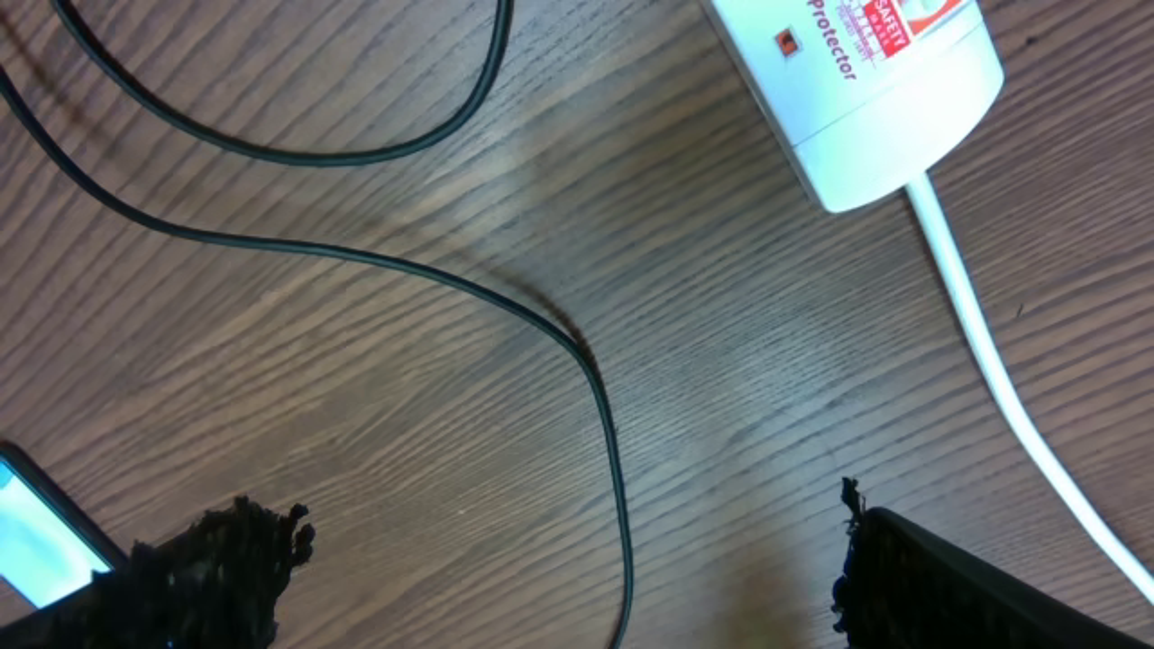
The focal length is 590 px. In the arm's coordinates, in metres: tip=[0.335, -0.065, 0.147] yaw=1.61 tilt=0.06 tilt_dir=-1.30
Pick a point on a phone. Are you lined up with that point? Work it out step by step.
Phone: at (58, 548)
Where the gripper would land: (596, 243)
Gap right in the image ≈ -0.295 m
Gap up in the image ≈ -0.183 m
Image right, in the arm's axes = (cos(yaw), sin(yaw)) = (cos(1.61), sin(1.61)) = (-0.039, 0.999)
Image up, in the arm's axes = (-sin(yaw), cos(yaw)) = (-0.999, -0.039)
Move = gap right × image right + gap up × image up = -0.295 × (-0.039, 0.999) + (-0.183) × (-0.999, -0.039) = (0.194, -0.288) m
New position = tip + move = (0.335, -0.065) + (0.194, -0.288) = (0.529, -0.353) m
Length of the move = √(0.194² + (-0.288)²) = 0.347 m
Lined up (within 0.02 m)? 0.347 ≥ 0.02, so no
